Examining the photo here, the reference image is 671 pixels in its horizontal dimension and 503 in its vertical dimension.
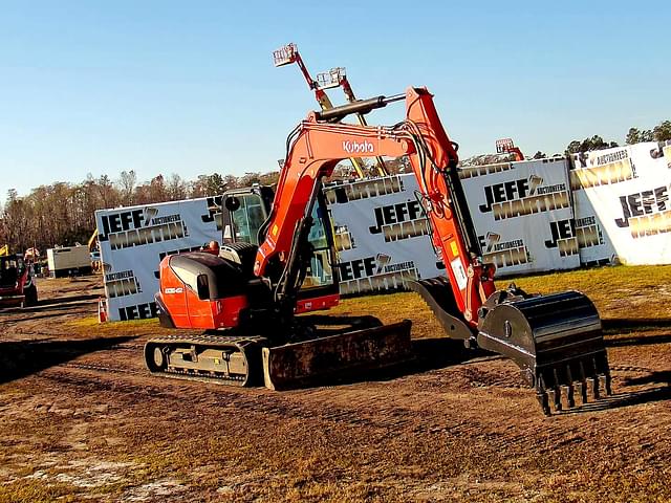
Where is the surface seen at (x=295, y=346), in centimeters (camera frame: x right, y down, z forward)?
(-51, 119, 992)

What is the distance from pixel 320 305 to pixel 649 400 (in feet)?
16.8

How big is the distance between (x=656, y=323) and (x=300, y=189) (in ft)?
19.4

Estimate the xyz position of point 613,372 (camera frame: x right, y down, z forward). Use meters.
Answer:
(3.20, 1.39, 9.09)

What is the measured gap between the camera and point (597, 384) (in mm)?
7617

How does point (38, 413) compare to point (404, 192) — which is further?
point (404, 192)

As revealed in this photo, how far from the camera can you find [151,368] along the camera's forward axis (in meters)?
12.1

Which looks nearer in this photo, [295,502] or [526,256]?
[295,502]

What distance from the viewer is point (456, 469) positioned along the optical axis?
243 inches

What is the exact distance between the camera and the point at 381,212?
21750mm

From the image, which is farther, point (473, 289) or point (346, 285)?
point (346, 285)

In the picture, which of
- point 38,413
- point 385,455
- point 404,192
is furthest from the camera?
point 404,192

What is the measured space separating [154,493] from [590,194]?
17.5 metres

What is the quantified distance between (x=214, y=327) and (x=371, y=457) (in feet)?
15.7

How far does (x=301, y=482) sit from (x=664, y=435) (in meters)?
2.97

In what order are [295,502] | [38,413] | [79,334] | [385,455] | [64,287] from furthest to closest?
[64,287], [79,334], [38,413], [385,455], [295,502]

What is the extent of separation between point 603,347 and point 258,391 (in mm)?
4327

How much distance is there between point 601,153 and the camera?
2083cm

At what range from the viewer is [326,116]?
10.2 m

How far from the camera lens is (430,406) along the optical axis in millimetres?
8367

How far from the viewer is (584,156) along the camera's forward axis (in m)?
21.4

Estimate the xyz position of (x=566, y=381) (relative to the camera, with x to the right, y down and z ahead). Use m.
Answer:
(2.15, 1.21, 7.35)

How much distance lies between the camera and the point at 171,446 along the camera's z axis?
764cm
